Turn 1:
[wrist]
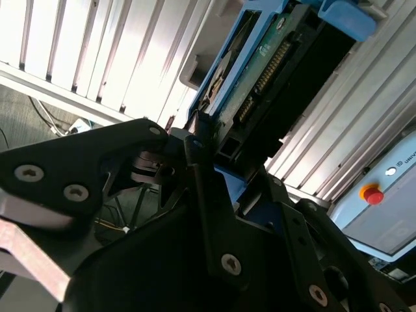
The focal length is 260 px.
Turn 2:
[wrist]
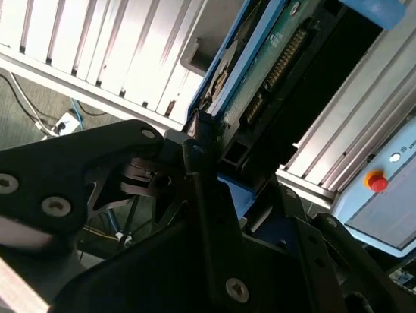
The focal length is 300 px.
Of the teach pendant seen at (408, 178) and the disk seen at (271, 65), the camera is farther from the teach pendant.
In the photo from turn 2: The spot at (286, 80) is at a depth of 101 millimeters.
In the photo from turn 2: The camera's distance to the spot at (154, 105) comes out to 504 millimeters.
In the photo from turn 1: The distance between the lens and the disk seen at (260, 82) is 107 millimeters.
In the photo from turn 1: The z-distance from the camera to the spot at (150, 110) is 428 millimeters.
